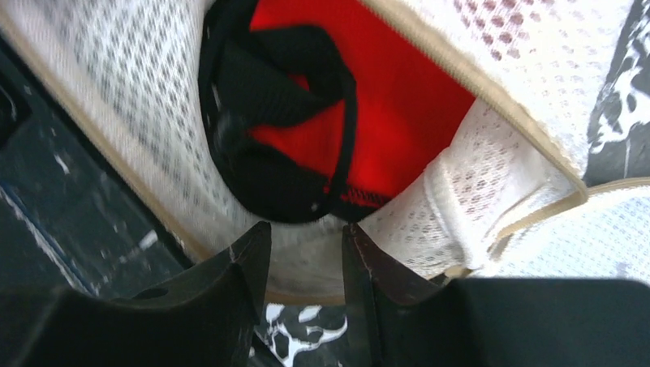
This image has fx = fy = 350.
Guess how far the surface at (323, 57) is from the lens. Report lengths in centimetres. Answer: It's 13.9 cm away.
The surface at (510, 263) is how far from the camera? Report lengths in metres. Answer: I'd estimate 0.185 m.
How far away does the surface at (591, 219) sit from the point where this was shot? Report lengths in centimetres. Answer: I'd estimate 17.9 cm.
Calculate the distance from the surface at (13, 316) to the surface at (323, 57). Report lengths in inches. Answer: It's about 5.0 in.
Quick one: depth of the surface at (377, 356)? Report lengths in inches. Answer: Looks like 2.5 in.
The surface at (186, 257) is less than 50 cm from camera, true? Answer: Yes
